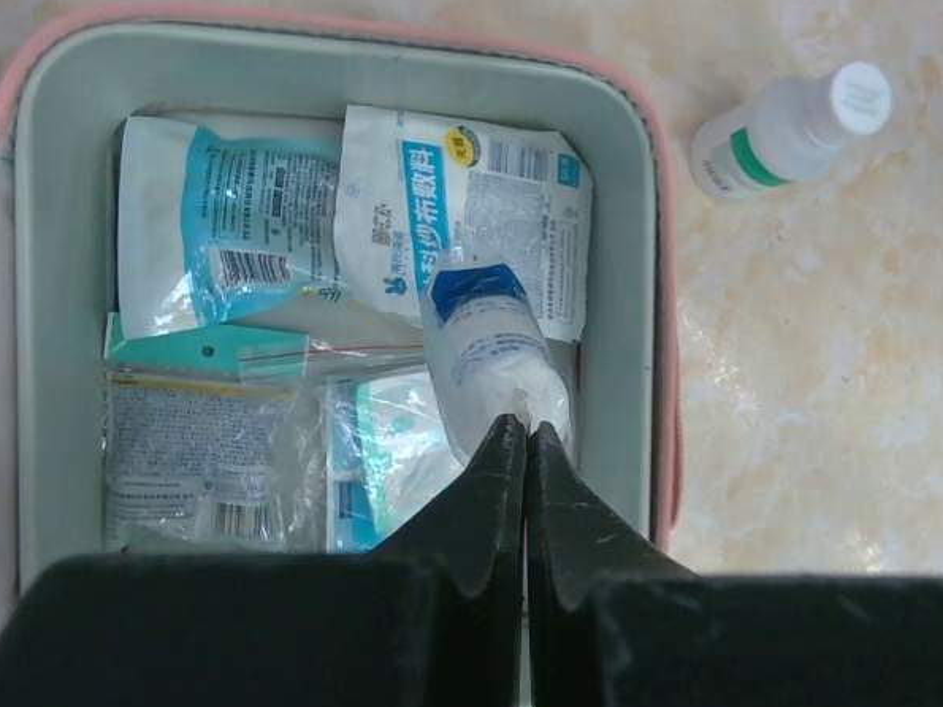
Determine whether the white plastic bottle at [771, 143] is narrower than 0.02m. No
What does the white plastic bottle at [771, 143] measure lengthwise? I make the white plastic bottle at [771, 143] about 0.101m.
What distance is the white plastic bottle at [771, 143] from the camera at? The camera is 0.293m from the white plastic bottle at [771, 143].
